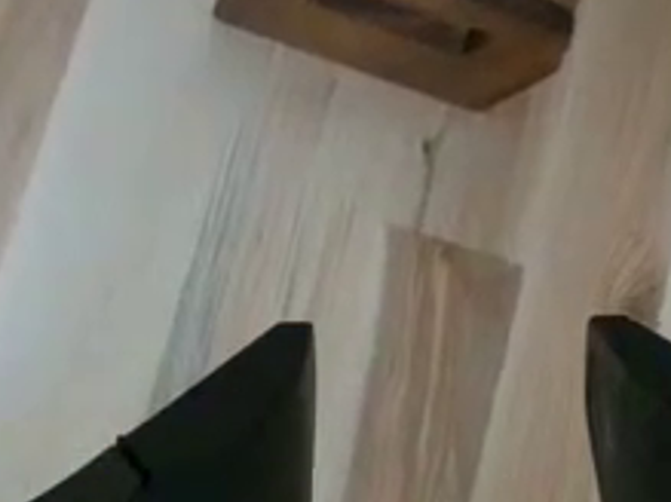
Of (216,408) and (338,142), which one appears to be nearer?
(216,408)

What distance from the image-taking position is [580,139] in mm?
280

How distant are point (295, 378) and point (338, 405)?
0.168m

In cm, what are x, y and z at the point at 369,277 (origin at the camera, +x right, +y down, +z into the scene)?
(0.9, 0.7, 26.2)

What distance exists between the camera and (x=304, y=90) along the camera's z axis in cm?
26.2

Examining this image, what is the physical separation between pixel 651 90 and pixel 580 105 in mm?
24

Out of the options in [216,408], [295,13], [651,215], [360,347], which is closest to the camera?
[216,408]

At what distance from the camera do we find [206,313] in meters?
0.251

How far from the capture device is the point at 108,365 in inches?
9.64

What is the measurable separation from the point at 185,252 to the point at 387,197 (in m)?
0.055

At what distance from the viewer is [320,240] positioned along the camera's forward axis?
0.852 feet

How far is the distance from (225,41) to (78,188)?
0.054 m

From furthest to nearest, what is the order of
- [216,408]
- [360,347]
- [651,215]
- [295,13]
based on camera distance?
[651,215]
[360,347]
[295,13]
[216,408]

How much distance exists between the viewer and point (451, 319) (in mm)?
266

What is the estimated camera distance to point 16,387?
0.786 ft

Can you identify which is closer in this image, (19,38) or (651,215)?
(19,38)

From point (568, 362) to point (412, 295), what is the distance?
0.159ft

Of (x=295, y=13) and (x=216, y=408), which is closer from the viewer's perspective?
(x=216, y=408)

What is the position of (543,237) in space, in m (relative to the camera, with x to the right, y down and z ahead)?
(0.058, -0.004, 0.274)

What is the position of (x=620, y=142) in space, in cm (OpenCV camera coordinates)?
(8.2, -3.2, 28.2)

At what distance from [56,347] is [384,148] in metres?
0.098

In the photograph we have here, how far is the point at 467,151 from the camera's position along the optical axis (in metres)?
0.271

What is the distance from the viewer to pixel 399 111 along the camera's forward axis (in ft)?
0.878
